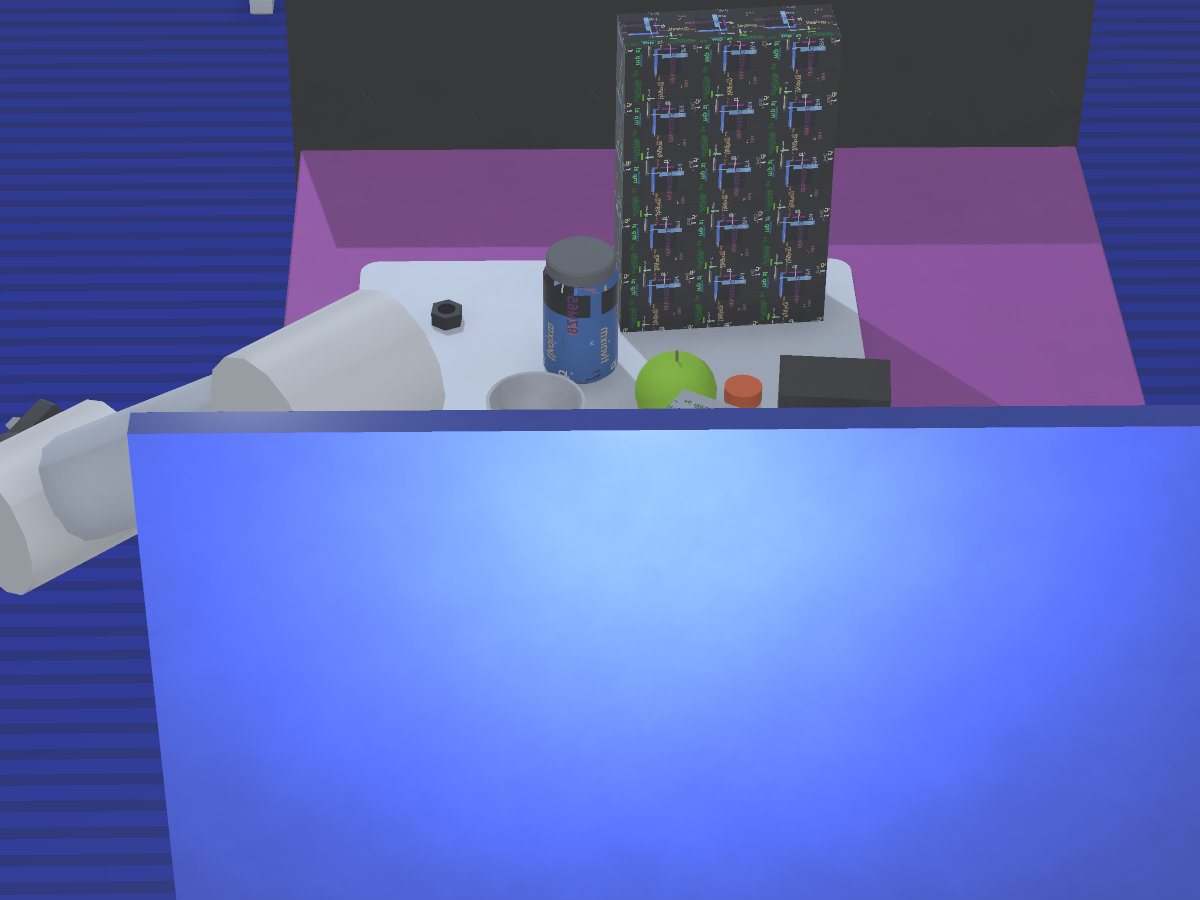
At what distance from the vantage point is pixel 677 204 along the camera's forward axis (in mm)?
2656

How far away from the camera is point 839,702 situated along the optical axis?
1867 millimetres

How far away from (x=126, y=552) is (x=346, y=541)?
6.192 feet

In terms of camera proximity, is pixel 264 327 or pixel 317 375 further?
pixel 264 327

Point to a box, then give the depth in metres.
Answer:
[724,165], 2.637 metres

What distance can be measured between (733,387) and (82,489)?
22.78 inches

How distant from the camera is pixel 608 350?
2656mm

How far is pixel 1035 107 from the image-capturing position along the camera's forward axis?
3.011 meters

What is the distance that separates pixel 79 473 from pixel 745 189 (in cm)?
77.6

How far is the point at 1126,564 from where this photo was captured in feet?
5.923

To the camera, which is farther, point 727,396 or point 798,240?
point 798,240

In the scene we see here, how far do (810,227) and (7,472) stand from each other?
2.767 feet

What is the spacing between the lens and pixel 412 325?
195.3 centimetres

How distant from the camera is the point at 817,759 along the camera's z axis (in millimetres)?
1895

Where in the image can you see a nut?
[446, 315]

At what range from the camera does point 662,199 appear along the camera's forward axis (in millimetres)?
2651

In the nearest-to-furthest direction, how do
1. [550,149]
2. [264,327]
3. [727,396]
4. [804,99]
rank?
[727,396]
[804,99]
[550,149]
[264,327]

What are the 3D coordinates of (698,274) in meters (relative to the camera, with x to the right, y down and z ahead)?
(0.086, -0.153, 2.703)

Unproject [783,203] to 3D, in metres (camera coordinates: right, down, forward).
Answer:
(0.158, -0.212, 2.667)
